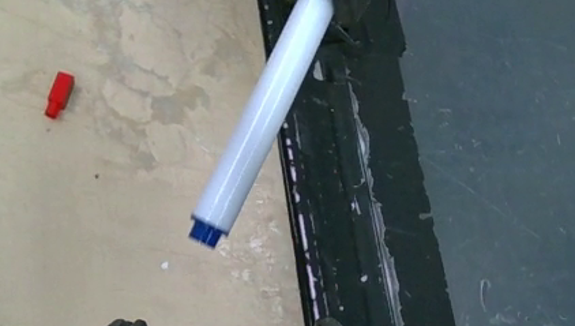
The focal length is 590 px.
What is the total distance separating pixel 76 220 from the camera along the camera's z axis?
402 millimetres

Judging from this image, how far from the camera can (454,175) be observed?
0.50m

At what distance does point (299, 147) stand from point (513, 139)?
19.8 centimetres

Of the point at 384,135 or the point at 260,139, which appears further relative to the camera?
the point at 384,135

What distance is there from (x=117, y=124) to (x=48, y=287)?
13.1 cm

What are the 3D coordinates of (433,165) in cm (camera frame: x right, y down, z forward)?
(12.1, 0.4, 49.9)

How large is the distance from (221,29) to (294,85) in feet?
1.24

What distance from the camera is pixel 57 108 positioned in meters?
0.42

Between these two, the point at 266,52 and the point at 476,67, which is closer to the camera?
the point at 266,52

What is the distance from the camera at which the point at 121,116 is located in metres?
0.44

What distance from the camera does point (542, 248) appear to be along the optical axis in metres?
0.50

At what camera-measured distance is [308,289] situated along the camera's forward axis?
430mm

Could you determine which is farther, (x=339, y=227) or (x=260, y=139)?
(x=339, y=227)

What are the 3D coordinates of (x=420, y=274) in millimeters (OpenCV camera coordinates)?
(103, 87, 454)

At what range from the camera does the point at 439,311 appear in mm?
446

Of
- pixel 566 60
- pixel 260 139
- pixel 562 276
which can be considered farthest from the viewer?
pixel 566 60

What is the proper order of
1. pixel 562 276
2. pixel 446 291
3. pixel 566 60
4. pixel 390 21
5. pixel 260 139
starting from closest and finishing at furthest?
pixel 260 139 < pixel 446 291 < pixel 562 276 < pixel 390 21 < pixel 566 60

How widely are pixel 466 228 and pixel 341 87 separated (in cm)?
15.5

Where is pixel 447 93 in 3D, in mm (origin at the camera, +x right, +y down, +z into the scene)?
(140, -59, 533)

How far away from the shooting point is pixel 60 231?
39.5cm

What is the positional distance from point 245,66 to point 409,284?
8.61 inches

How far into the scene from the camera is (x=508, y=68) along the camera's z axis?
56.5cm

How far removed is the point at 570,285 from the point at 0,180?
453 millimetres
